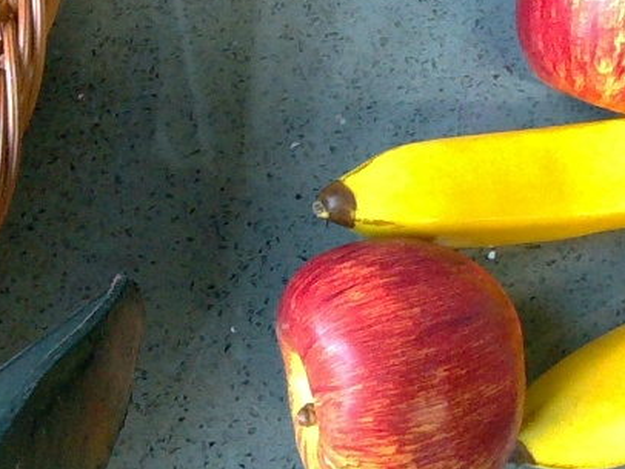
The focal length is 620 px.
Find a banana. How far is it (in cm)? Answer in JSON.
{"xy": [518, 186], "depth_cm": 19.7}
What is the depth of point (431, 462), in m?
0.142
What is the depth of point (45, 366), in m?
0.076
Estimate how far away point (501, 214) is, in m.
0.194
